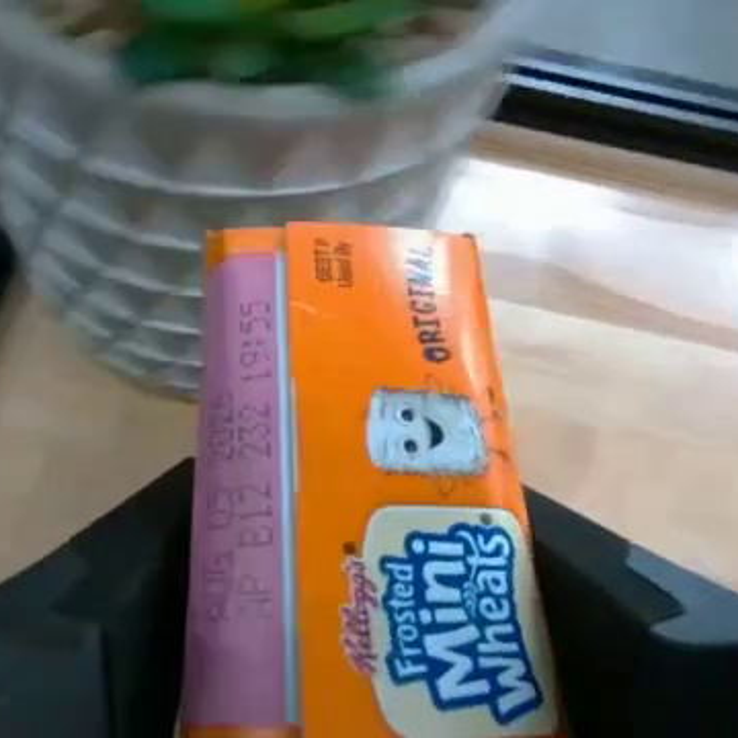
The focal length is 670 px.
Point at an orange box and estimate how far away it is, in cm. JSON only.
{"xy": [365, 626], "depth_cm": 6.8}
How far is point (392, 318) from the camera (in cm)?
8.5
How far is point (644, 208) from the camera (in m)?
0.278
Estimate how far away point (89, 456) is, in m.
0.205
